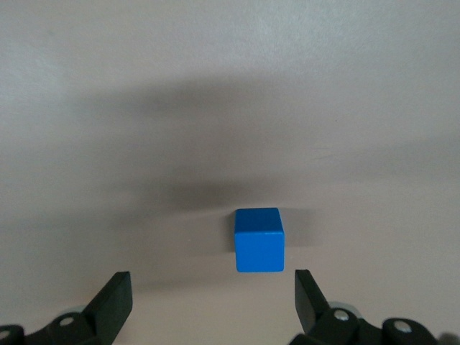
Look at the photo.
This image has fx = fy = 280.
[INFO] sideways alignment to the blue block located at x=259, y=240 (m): right 0.039
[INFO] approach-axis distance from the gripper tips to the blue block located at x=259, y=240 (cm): 10.8
